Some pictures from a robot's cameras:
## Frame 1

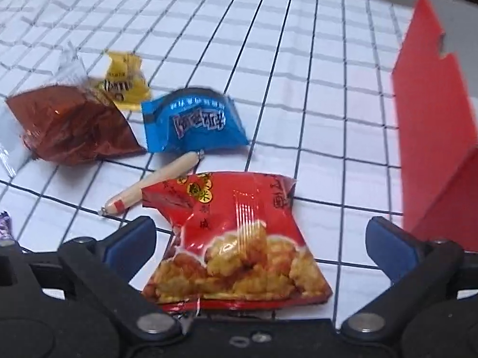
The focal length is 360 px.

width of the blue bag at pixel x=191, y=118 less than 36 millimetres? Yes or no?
no

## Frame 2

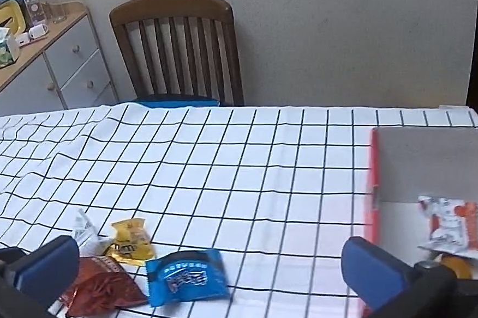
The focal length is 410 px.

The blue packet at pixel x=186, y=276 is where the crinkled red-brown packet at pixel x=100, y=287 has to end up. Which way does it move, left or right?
right

